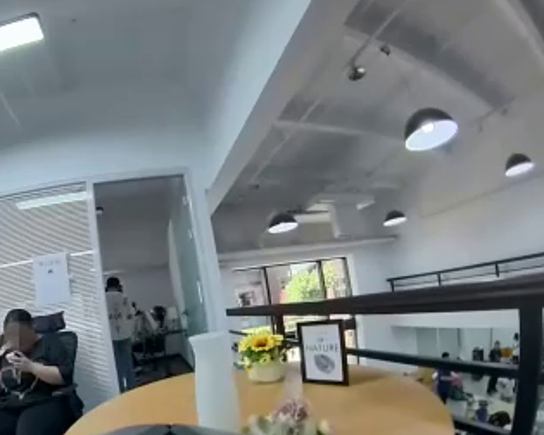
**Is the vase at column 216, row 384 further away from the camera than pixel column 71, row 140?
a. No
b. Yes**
a

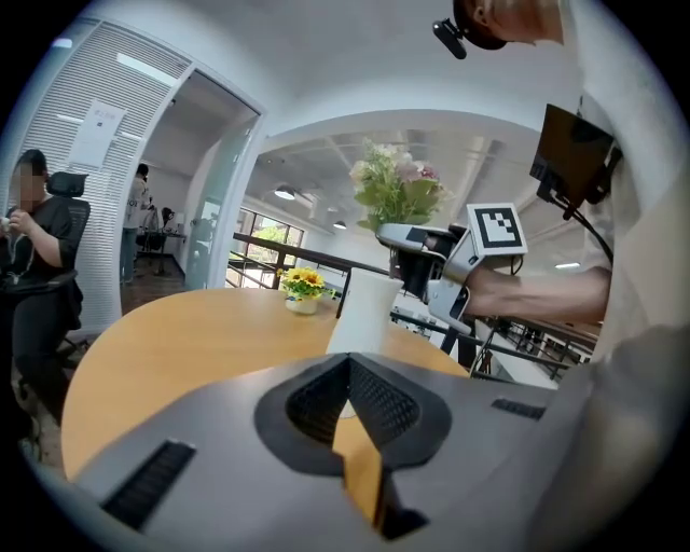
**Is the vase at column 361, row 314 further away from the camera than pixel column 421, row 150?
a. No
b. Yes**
a

